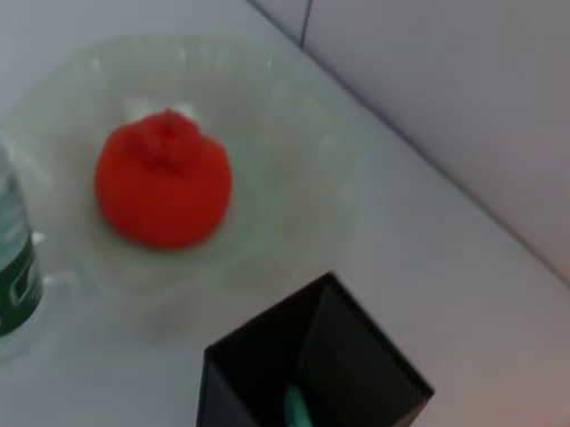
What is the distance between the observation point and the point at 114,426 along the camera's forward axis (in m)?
0.367

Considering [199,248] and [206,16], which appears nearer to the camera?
[199,248]

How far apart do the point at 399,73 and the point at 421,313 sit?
18.6 centimetres

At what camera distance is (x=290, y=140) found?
0.475 metres

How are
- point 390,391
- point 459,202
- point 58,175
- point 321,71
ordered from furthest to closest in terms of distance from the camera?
1. point 321,71
2. point 459,202
3. point 58,175
4. point 390,391

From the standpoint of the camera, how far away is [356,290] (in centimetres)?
44.5

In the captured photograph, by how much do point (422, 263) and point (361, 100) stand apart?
0.527ft

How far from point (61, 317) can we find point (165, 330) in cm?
6.0

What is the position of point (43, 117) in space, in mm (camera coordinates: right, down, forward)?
(-152, -60, 435)

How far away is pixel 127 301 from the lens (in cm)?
41.4

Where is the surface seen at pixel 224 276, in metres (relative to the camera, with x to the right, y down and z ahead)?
(-0.038, 0.040, 0.433)

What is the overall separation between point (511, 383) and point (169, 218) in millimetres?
232

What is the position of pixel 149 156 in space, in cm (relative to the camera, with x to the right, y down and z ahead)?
(-7.8, -3.3, 39.7)

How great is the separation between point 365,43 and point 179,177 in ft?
0.692

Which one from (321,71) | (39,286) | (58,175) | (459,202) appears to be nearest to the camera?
(39,286)

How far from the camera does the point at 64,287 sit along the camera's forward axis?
1.359 feet

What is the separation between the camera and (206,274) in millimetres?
433

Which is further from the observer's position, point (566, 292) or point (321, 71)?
point (321, 71)

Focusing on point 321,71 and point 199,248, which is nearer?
point 199,248

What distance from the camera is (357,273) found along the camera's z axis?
45.3 centimetres

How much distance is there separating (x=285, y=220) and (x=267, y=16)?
23.1cm

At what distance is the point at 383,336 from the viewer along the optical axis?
30.0 cm

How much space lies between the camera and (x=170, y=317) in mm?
412
